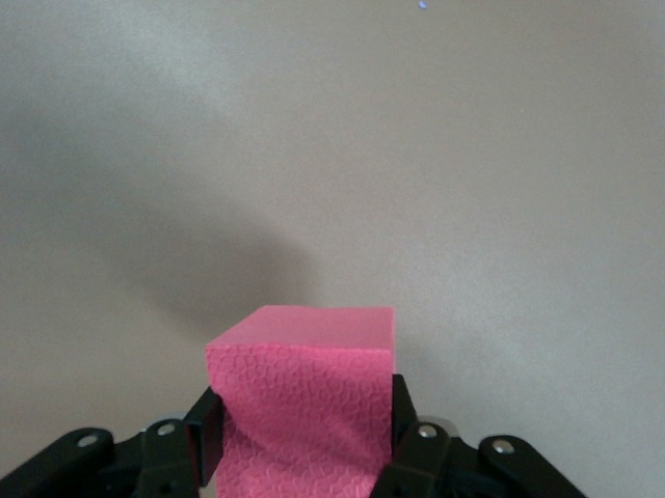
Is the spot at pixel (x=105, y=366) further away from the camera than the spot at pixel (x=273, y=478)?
yep
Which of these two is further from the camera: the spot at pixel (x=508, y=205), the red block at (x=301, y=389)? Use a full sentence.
Given the spot at pixel (x=508, y=205) and the red block at (x=301, y=389), the farther one from the lens is the spot at pixel (x=508, y=205).
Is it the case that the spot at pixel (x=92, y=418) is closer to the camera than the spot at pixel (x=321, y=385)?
nope
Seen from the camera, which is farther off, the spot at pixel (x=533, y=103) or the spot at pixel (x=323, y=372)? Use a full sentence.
As for the spot at pixel (x=533, y=103) and the spot at pixel (x=323, y=372), the farther away is the spot at pixel (x=533, y=103).
